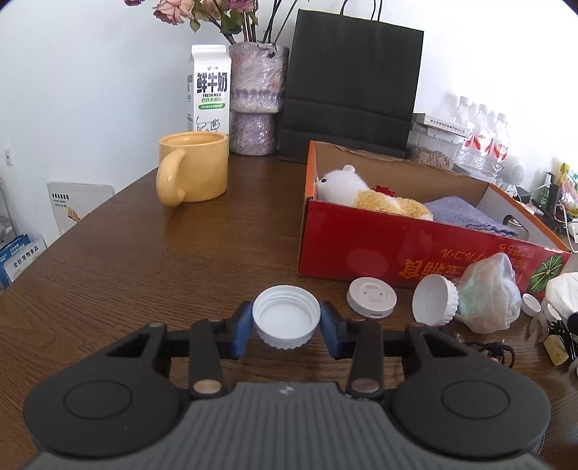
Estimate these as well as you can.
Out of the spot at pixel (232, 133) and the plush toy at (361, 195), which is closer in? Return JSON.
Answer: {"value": "plush toy at (361, 195)"}
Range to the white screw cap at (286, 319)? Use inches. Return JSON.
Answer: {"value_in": 5.7}
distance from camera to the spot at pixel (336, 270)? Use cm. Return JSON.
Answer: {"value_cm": 22.1}
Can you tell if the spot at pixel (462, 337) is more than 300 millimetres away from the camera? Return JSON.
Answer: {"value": false}
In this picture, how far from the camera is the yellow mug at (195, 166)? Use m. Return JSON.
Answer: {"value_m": 0.307}
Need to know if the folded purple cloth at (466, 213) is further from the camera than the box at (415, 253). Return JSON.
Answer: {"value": true}
